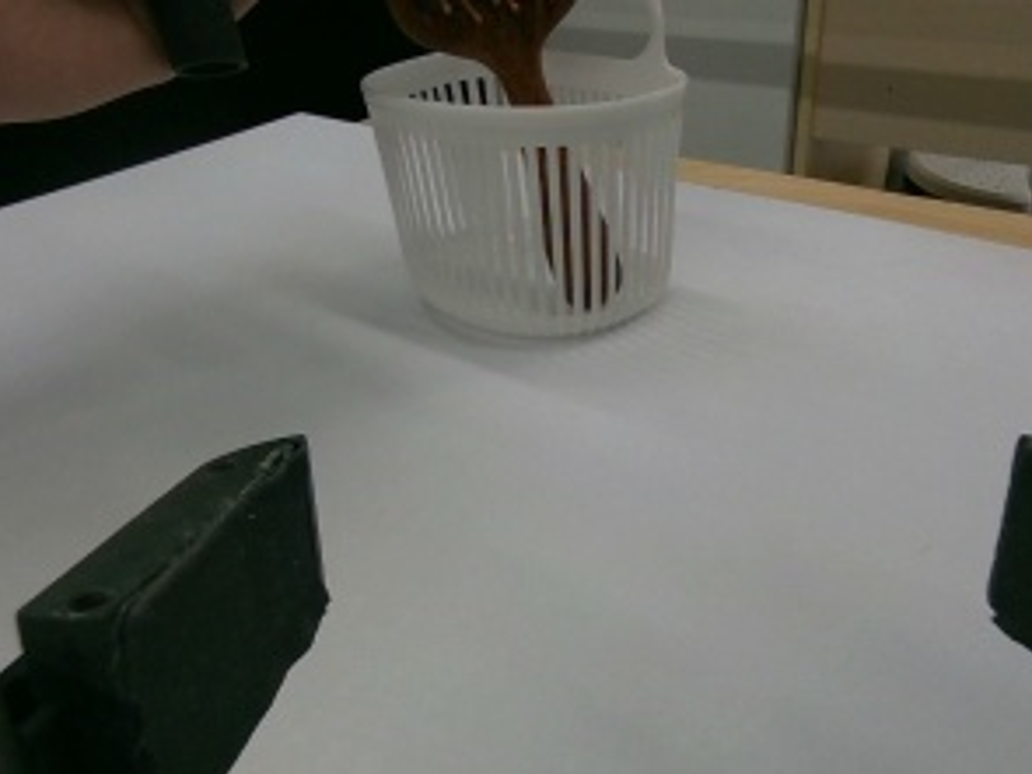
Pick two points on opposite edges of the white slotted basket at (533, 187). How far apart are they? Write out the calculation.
True span: about 12.2 cm
Edge pixels: (396, 223), (678, 152)
Span in pixels = sqrt((678 - 396)^2 + (223 - 152)^2) = 291 px
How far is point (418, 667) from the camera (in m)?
0.195
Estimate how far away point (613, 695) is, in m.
0.185
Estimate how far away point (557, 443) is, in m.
0.267
